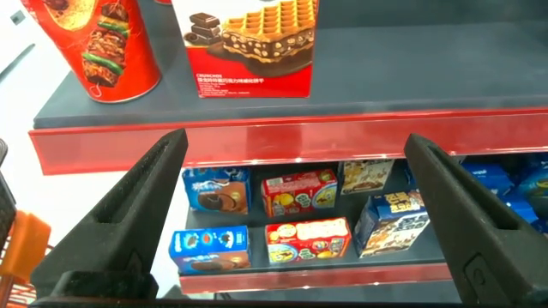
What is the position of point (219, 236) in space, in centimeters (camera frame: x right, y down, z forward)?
(-9.1, 13.9, 47.0)

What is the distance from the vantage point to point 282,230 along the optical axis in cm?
47.0

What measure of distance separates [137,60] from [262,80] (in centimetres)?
10.0

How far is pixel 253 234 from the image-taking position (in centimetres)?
53.6

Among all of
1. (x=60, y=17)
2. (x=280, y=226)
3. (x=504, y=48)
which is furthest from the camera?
(x=280, y=226)

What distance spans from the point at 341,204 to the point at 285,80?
419 millimetres

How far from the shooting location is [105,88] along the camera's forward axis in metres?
0.221

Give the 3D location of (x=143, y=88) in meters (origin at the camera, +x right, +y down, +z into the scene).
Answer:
(-0.109, -0.055, 0.234)

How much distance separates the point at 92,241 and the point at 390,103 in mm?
216

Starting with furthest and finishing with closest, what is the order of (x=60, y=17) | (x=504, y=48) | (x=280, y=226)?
(x=280, y=226) > (x=504, y=48) > (x=60, y=17)

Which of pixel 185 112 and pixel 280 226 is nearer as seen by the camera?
pixel 185 112

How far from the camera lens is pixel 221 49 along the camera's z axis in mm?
199

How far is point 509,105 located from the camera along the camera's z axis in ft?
0.742

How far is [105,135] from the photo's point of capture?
218 millimetres

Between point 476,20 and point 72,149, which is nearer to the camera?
point 72,149

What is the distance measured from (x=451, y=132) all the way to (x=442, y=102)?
0.025 meters

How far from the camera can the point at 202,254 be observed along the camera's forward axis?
45.5cm

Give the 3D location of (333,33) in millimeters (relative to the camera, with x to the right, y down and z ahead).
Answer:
(62, -125, 292)

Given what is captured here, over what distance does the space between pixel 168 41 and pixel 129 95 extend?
9.3 centimetres

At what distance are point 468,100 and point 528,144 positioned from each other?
66 millimetres

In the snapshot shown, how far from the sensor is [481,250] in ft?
0.256

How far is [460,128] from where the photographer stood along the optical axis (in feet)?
0.737

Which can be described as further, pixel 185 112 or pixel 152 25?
pixel 152 25
